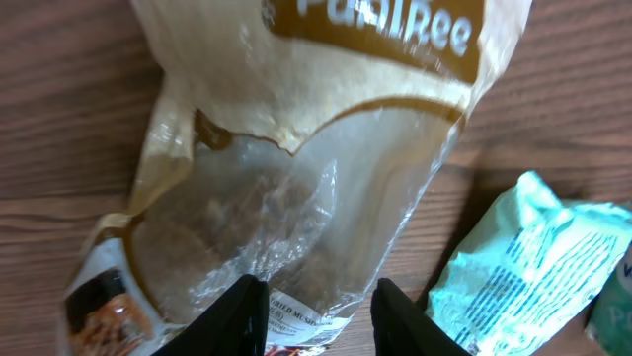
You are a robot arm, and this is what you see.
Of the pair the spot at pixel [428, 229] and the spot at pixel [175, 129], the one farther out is the spot at pixel [428, 229].
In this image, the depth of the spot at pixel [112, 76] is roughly 13.0 cm.
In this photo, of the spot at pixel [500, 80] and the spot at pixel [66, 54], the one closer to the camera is the spot at pixel [66, 54].
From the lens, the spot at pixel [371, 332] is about 20.0 cm away.
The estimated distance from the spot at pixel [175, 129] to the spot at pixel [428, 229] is 13.5 cm.
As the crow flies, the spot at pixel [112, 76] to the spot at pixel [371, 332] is 19.5 cm.
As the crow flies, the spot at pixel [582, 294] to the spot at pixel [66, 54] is 25.5 cm.
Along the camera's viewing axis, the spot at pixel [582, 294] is 15.7 cm out.
